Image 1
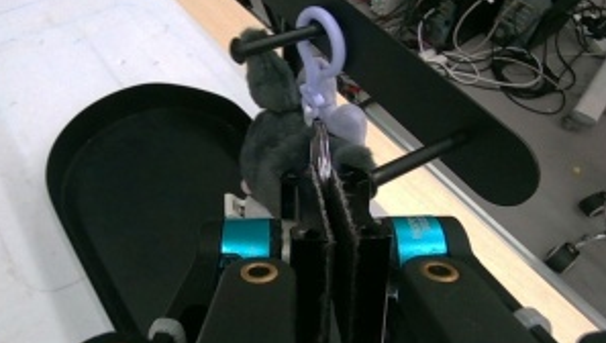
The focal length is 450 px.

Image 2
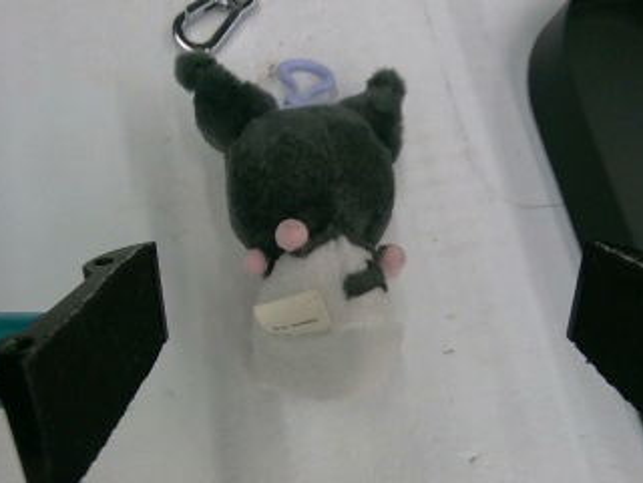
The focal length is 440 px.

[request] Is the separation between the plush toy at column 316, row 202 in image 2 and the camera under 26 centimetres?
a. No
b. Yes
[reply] b
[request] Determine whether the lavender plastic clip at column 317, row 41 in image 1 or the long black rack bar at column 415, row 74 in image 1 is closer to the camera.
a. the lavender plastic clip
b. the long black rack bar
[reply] b
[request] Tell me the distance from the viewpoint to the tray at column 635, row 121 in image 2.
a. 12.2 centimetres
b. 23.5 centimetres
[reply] b
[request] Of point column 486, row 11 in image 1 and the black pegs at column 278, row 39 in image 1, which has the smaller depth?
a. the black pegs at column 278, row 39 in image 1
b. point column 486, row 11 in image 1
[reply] a
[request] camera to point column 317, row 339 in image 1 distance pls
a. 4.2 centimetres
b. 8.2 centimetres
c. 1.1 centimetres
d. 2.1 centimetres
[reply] b
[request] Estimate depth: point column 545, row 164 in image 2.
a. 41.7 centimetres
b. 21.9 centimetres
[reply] b
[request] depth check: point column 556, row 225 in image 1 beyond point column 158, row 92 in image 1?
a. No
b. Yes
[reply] b
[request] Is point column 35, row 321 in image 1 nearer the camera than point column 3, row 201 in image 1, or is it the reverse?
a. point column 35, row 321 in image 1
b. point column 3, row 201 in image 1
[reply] a
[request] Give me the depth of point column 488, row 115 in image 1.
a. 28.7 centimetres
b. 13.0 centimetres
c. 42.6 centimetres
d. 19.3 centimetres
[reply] b
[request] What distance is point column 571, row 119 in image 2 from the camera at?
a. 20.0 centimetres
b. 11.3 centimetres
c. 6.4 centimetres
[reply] a
